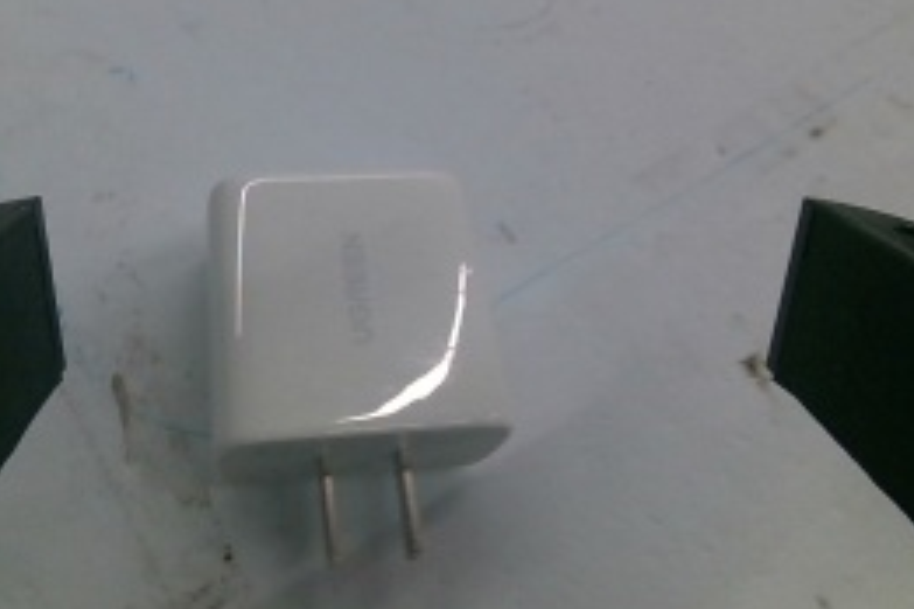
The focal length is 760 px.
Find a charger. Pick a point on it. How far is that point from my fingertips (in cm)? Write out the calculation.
Where the fingertips would meet: at (412, 271), depth ≈ 11.4 cm
Charger: at (358, 386), depth ≈ 11.6 cm
Ahead = object depth − fingertip depth = 11.6 − 11.4 = 0.2 cm
Right of the fingertips ≈ -0.8 cm
Down from the fingertips ≈ 1.8 cm
Straight-line distance = √(ahead² + right² + down²) = √(0.2² + (-0.8)² + 1.8²) = 2.0 cm
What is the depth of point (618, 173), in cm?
18.1
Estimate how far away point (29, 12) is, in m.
0.186
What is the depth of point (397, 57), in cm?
19.3
